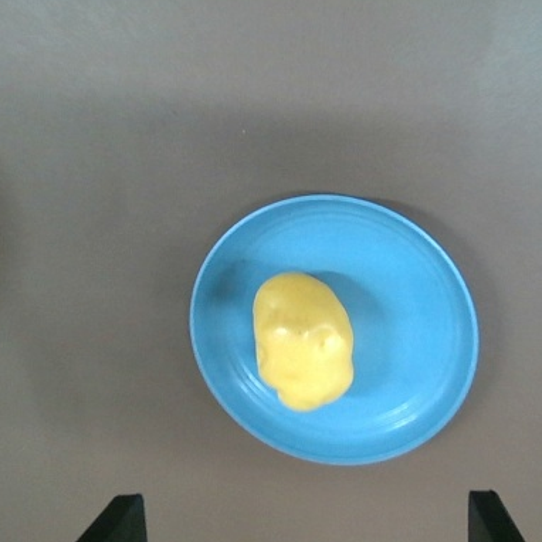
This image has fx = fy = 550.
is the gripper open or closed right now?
open
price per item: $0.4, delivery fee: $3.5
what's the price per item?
the price per item is $0.4.
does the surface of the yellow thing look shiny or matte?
shiny
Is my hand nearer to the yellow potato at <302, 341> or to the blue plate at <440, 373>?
The yellow potato.
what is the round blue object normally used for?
serving or holding food
